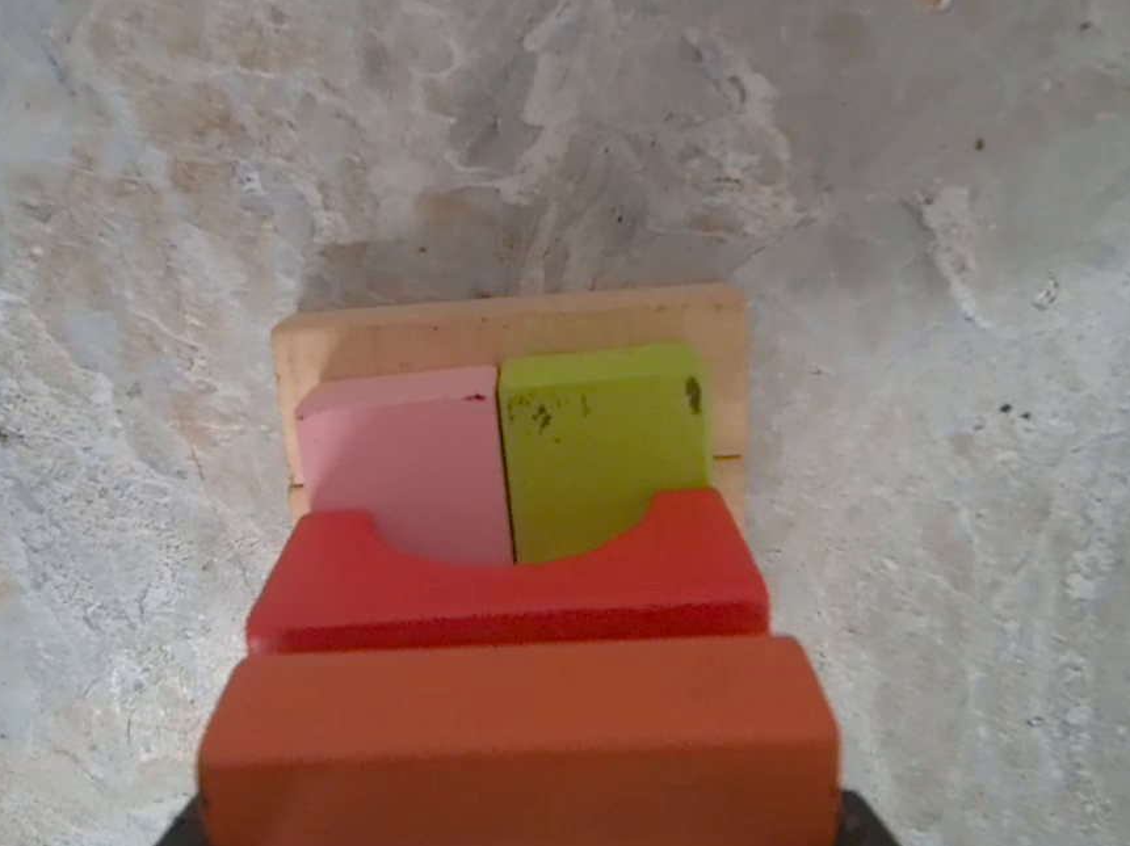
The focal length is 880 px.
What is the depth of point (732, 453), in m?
0.144
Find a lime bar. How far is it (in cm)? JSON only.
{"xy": [597, 446], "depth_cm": 12.7}
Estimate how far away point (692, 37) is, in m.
0.143
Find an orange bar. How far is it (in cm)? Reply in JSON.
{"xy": [515, 800], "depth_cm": 8.2}
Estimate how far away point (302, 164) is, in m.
0.148
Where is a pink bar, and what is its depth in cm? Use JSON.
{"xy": [400, 466], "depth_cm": 12.8}
